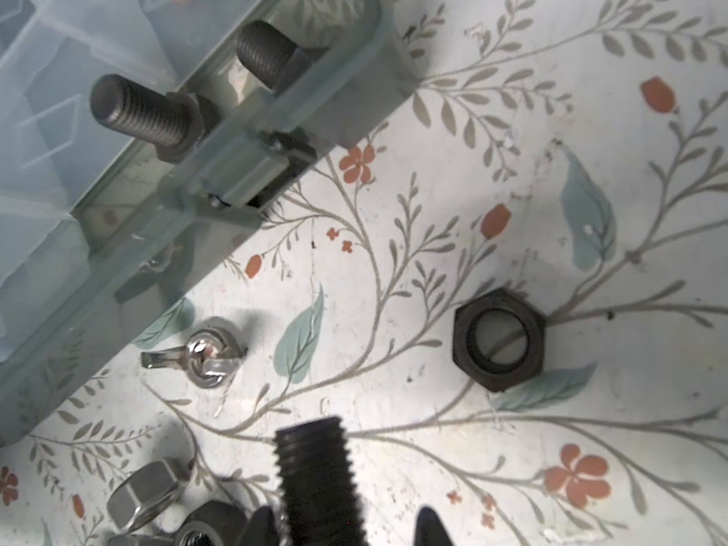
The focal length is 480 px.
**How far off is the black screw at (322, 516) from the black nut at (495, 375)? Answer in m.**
about 0.062 m

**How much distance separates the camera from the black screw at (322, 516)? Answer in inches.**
about 3.4 in

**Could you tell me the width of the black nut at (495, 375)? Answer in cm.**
about 2.3 cm

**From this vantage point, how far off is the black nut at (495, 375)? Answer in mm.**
about 128 mm

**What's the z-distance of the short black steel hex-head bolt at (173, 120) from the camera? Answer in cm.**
about 16.7 cm

